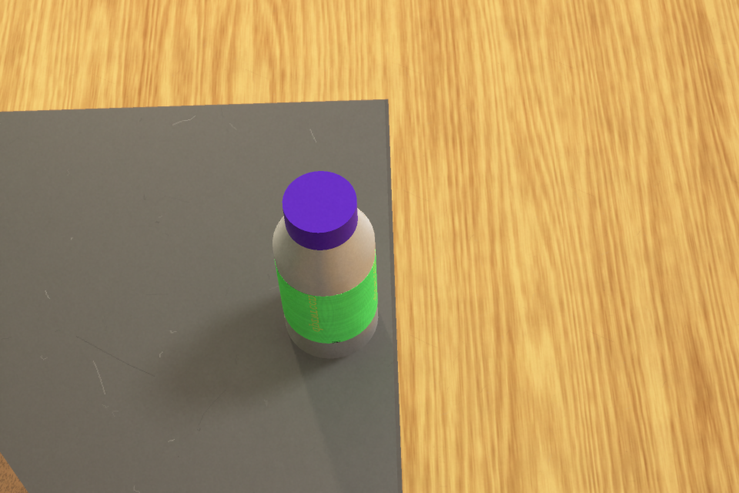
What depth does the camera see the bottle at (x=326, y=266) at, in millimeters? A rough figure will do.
It's 513 millimeters away.
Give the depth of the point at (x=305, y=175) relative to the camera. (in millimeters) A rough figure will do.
Estimated at 512 millimeters.
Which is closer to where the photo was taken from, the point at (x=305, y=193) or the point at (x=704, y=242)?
Closer: the point at (x=305, y=193)
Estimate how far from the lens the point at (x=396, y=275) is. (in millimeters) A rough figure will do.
It's 1467 millimeters away.
